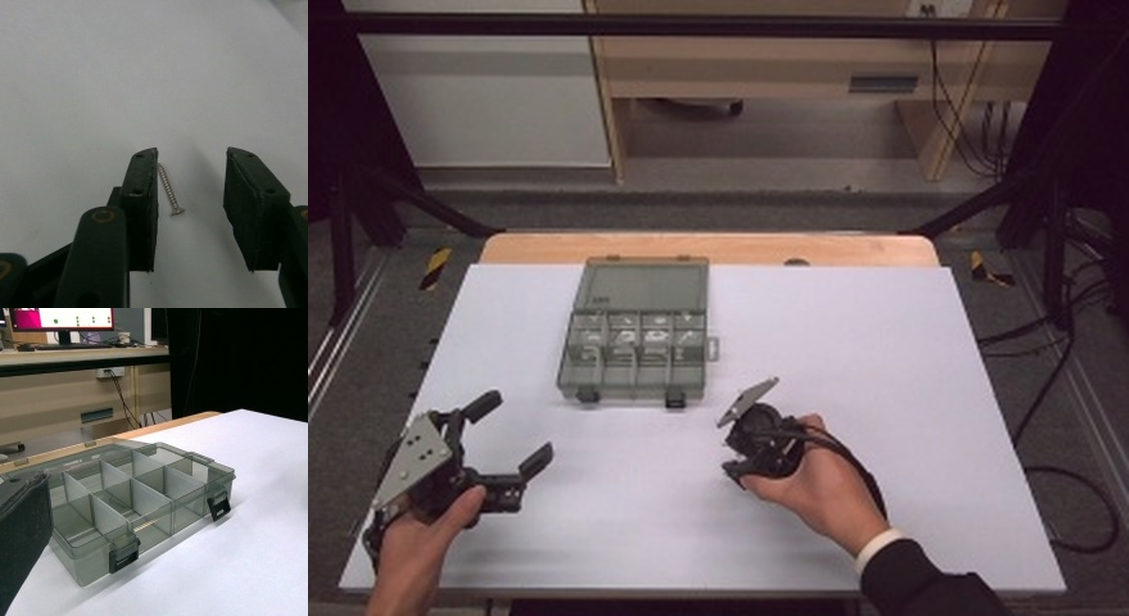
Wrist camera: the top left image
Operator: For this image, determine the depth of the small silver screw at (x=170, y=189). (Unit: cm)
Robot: 12.8
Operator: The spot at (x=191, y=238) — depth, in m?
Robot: 0.124
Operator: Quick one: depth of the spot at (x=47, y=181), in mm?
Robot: 132
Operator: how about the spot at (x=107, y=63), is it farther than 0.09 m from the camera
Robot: Yes.
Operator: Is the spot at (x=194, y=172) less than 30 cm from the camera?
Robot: Yes.
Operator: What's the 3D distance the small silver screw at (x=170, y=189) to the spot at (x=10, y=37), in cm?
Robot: 11.4
